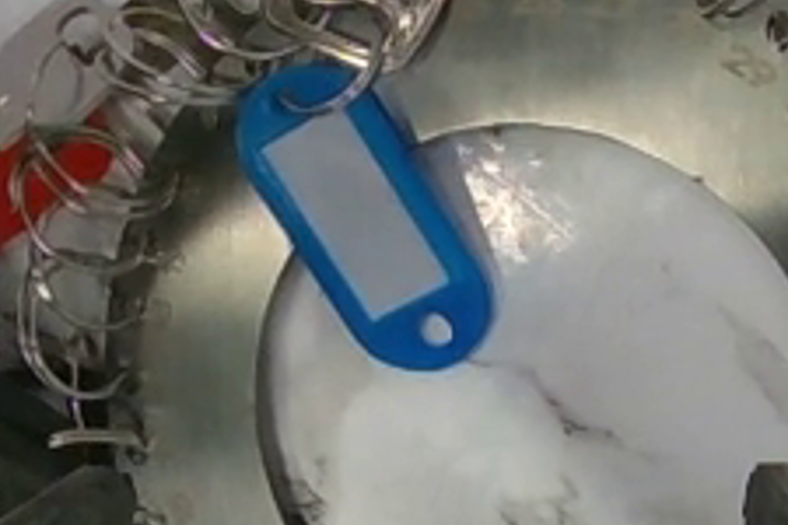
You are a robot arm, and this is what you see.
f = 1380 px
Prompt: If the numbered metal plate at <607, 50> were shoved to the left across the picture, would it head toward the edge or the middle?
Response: the middle

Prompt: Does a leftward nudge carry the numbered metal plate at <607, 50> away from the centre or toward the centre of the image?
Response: toward the centre

